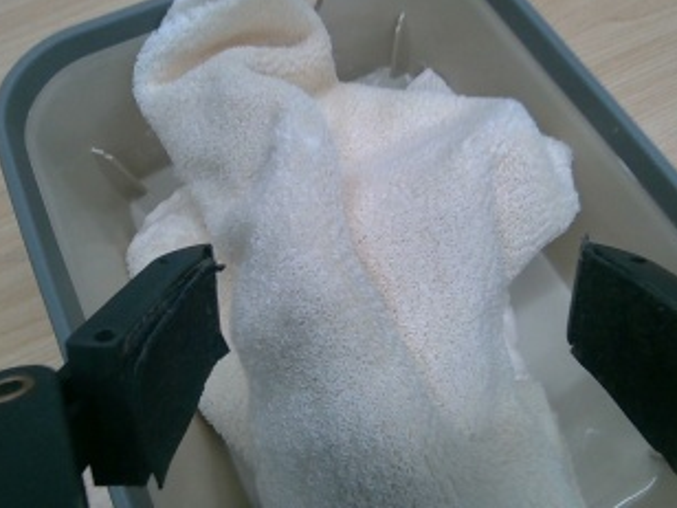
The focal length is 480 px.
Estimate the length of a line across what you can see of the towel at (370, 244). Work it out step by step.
True size ≈ 16.0 cm
Edge pixels: (132, 244), (544, 244)
Apparent size = 544 - 132 = 412 px
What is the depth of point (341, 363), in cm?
11.9
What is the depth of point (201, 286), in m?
0.09
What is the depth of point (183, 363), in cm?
8.0
